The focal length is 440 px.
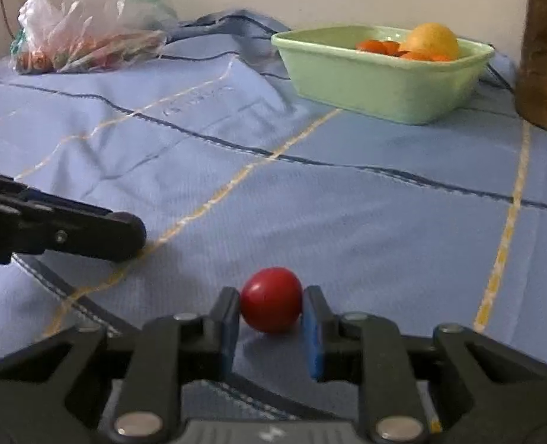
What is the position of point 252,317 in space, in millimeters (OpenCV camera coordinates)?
(-7, 33, 150)

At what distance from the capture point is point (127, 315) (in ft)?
0.60

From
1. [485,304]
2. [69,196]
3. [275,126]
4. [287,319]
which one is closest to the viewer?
[287,319]

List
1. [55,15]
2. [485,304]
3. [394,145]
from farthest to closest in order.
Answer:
[55,15] → [394,145] → [485,304]

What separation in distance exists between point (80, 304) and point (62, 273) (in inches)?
1.13

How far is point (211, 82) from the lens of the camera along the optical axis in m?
0.44

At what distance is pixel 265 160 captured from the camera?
289 mm

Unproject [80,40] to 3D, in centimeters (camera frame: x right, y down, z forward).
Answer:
(-26.0, -24.1, 51.8)

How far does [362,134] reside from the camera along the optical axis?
0.32 metres

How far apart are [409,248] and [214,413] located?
0.397 feet

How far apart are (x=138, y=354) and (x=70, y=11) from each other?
571 mm

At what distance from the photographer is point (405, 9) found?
46.0 centimetres

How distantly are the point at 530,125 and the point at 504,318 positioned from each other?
242 mm

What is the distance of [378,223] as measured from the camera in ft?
0.74

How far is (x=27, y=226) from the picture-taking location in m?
0.14

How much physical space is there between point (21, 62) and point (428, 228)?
608mm

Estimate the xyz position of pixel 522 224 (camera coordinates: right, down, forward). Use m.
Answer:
(0.137, 0.003, 0.215)

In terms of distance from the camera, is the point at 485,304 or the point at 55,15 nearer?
the point at 485,304

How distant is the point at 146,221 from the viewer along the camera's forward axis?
24.0 centimetres

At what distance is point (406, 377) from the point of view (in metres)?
0.07

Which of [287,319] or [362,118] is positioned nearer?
[287,319]

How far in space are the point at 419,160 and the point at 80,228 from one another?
213 mm

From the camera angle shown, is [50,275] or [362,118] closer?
[50,275]
